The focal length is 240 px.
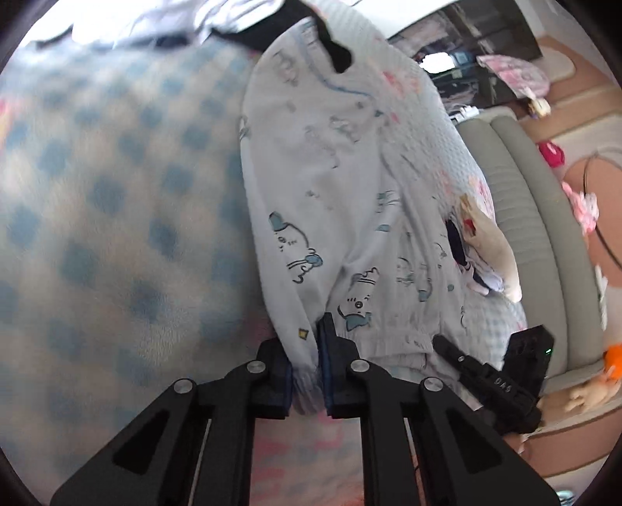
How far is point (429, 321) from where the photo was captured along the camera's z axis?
20.0 cm

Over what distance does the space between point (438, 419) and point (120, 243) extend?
0.12 metres

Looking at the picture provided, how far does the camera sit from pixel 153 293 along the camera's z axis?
79 mm

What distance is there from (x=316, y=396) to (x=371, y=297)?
7.7 centimetres

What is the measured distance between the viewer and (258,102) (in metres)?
0.15

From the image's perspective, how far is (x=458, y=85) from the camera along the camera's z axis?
1352 millimetres

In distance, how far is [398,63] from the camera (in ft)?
2.24

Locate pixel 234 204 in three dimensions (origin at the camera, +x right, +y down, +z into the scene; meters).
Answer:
(-0.034, -0.026, 0.114)

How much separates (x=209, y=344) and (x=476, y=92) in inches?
101.55

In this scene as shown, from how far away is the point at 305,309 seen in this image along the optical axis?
0.384ft

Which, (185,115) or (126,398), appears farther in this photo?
(185,115)

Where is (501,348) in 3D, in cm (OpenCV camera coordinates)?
(43.8, 20.1, 37.1)

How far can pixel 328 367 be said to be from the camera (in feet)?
0.28

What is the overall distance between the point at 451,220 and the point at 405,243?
318mm

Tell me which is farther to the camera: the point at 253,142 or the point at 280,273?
the point at 253,142

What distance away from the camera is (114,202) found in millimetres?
71

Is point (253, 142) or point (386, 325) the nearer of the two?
point (253, 142)

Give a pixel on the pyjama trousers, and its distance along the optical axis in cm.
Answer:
(342,202), 17.2 cm

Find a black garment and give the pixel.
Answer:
(266,28)
